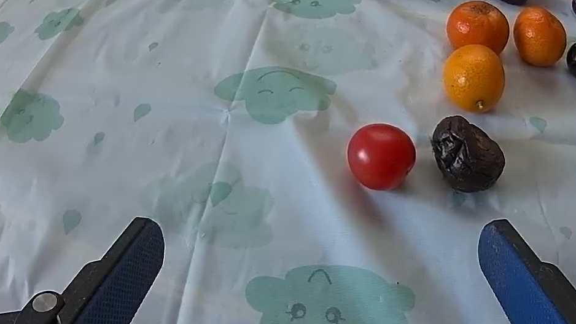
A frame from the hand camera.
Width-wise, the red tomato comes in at three centimetres.
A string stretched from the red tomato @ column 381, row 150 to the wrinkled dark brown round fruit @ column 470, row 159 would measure four centimetres.
